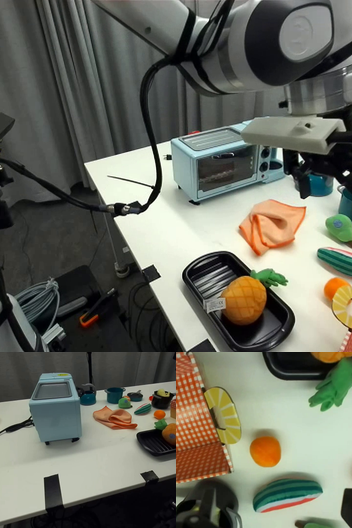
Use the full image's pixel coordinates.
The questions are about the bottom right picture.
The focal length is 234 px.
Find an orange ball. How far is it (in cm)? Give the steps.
Pixel: (265, 451)
Edge pixels: (249, 451), (280, 451)
Apparent size = 280 - 249 = 31 px
Actual size: about 5.3 cm
Depth = focal length * actual size / apparent size = 234 * 5.3 / 31 = 40.0 cm
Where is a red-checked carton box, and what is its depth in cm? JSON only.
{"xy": [182, 468], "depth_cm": 40.1}
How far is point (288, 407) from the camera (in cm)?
39.5
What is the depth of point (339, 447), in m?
0.414
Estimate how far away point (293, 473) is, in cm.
45.6
